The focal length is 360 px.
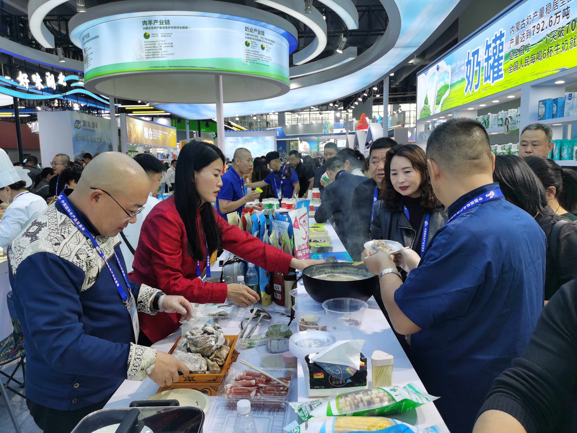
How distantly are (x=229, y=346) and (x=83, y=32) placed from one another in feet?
15.0

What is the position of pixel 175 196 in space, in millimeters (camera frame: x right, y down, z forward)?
(-593, -107, 1909)

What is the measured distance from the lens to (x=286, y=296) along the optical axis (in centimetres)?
204

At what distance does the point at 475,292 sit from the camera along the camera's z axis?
1.17m

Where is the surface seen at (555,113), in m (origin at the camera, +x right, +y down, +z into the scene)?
(3.12, -1.20, 4.25)

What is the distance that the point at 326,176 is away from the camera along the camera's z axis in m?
5.97

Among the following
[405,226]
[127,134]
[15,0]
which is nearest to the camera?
[405,226]

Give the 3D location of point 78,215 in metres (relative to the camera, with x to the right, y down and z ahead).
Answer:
(-0.73, 0.00, 1.27)

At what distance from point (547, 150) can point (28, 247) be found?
15.0 feet

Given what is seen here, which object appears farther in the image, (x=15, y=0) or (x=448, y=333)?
(x=15, y=0)

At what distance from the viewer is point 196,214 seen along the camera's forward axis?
1.92 meters

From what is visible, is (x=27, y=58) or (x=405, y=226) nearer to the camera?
(x=405, y=226)

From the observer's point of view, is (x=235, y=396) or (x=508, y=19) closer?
(x=235, y=396)

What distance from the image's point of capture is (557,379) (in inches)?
30.7

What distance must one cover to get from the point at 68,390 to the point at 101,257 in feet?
1.60

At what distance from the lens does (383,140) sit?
333 centimetres

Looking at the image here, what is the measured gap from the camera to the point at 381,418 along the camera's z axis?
927mm

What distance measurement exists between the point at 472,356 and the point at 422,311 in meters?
0.26

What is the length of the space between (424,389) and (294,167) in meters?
7.68

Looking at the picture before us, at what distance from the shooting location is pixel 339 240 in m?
3.21

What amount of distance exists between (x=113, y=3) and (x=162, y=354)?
4317 mm

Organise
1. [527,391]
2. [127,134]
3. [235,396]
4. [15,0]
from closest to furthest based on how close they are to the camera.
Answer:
[527,391], [235,396], [15,0], [127,134]

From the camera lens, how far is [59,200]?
1263mm
